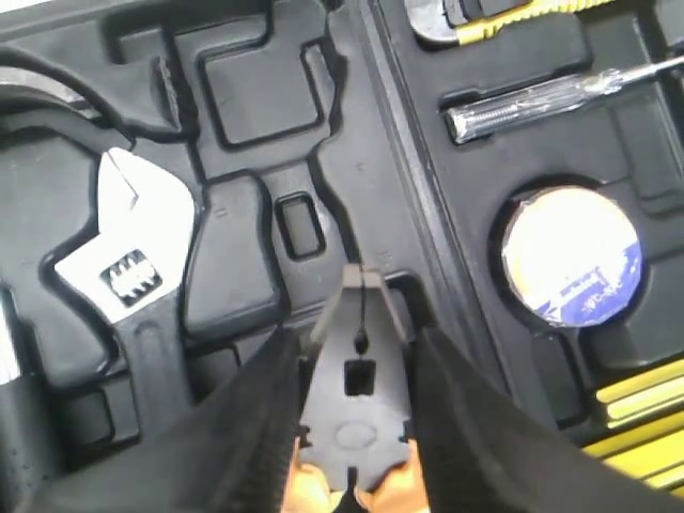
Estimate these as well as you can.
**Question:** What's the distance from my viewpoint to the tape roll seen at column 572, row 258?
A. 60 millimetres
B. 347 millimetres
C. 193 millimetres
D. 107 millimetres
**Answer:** C

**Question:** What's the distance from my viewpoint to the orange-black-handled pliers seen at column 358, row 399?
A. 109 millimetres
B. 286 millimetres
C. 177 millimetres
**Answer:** A

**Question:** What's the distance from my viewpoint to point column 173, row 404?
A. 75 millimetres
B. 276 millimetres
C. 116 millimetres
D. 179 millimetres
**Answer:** D

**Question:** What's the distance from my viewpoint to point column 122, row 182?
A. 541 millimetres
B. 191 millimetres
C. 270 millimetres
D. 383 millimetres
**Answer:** B

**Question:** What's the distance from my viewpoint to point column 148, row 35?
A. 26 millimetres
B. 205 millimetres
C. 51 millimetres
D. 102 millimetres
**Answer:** B

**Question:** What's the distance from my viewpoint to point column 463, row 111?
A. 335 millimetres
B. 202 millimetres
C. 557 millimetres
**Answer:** B

